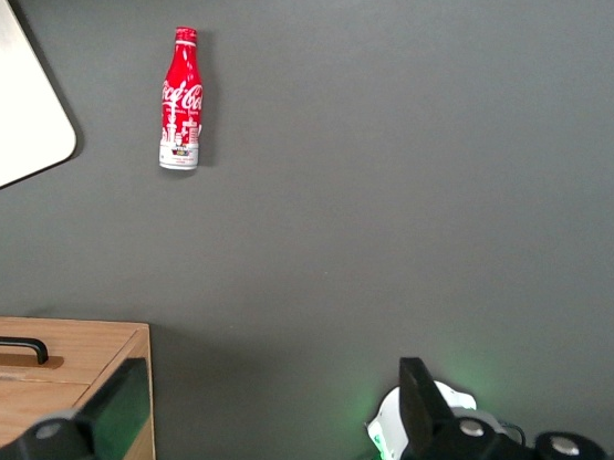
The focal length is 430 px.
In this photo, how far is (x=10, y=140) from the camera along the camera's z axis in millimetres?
604

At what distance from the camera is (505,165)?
25.00 inches

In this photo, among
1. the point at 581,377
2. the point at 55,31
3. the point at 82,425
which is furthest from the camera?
the point at 581,377

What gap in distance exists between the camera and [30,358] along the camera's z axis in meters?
0.553

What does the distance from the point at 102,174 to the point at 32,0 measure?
9.90 inches

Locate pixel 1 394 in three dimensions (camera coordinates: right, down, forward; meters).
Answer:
(-0.356, 0.192, 0.488)

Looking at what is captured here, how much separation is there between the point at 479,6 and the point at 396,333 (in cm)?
49.8

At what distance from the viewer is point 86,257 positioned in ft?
2.140

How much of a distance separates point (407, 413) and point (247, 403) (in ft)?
2.138

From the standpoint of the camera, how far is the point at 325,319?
0.687 metres

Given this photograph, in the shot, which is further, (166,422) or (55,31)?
(166,422)

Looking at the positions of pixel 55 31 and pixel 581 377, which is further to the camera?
pixel 581 377

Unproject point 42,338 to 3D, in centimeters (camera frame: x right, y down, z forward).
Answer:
(-38.3, 15.8, 60.6)

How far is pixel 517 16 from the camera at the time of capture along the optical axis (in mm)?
585

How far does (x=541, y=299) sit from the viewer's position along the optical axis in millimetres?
688

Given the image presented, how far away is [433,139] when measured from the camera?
0.623 m

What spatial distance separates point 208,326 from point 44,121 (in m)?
0.394

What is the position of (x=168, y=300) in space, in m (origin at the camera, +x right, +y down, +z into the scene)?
(-0.220, 0.111, 0.673)

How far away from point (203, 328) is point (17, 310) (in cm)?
30.0

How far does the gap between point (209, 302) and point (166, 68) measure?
1.174 feet

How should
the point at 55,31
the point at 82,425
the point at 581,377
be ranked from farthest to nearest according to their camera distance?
the point at 581,377
the point at 55,31
the point at 82,425

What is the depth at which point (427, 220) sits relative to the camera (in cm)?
65.2
